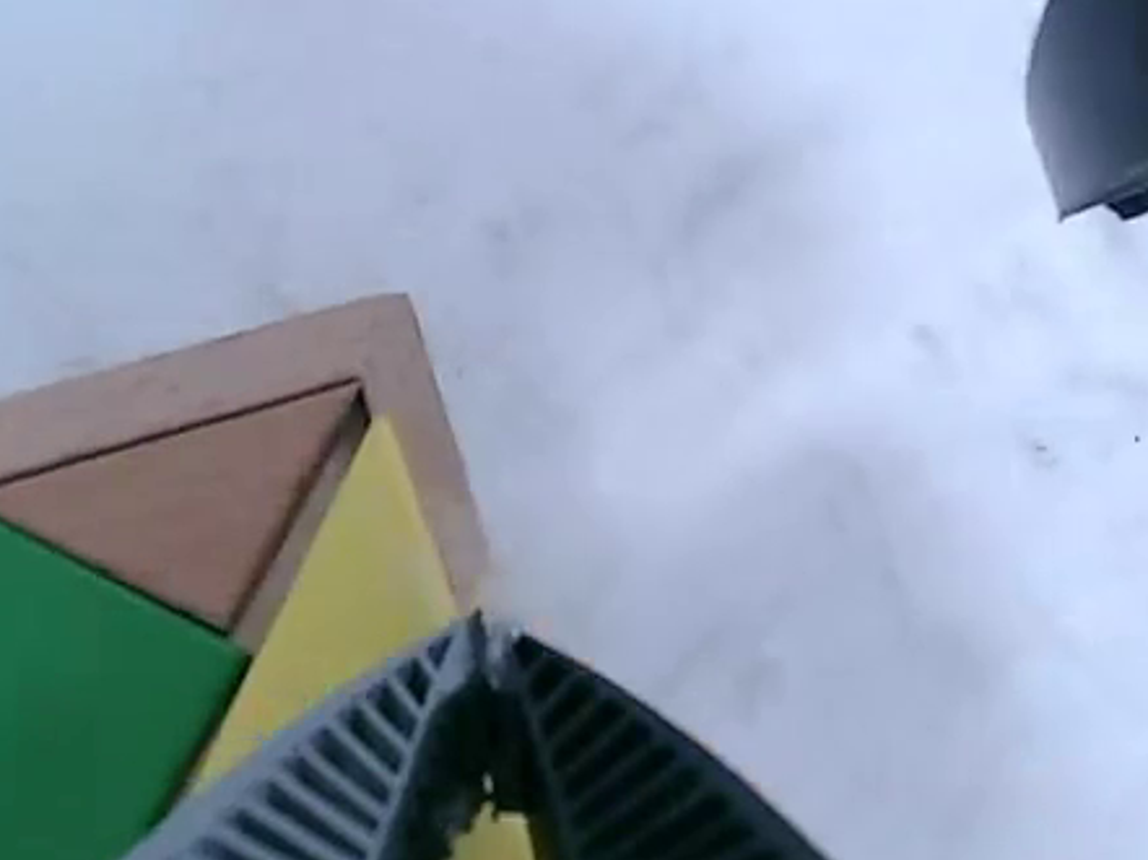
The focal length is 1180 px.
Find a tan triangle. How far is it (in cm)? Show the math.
Location: (180, 513)
Edges: (161, 437), (214, 624)
Apparent size = √((214 - 161)² + (624 - 437)²) = 194 px
Actual size ≈ 2.1 cm
Distance from the camera = focal length · actual size / apparent size = 1180 · 2.1 / 194 = 12.8 cm
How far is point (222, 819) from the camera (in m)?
0.097
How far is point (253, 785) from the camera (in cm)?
10.0
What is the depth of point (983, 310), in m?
0.154
